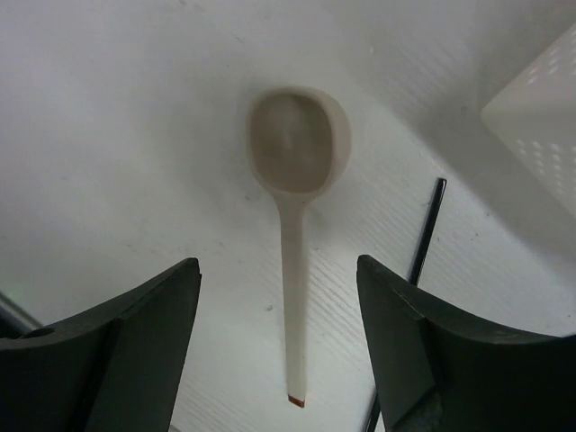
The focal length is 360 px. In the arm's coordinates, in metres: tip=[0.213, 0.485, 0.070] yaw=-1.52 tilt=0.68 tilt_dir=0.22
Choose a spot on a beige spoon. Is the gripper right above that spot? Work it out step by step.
Beige spoon: at (293, 225)
Spot straight below the gripper: (289, 240)
Error right in the picture: about 0.002 m
Error up in the picture: about 0.008 m
Picture right, in the arm's axes = (cos(yaw), sin(yaw)) = (cos(-1.52), sin(-1.52)) = (0.051, -0.999)
Picture up, in the arm's axes = (-sin(yaw), cos(yaw)) = (0.999, 0.051)
Move = error right * picture right + error up * picture up = 0.002 * (0.051, -0.999) + 0.008 * (0.999, 0.051) = (0.008, -0.002) m
New position = tip + move = (0.213, 0.485) + (0.008, -0.002) = (0.221, 0.483) m
Distance to move = sqrt(0.008^2 + (-0.002)^2) = 0.008 m
Lined up (within 0.02 m)? 0.008 < 0.02, so yes
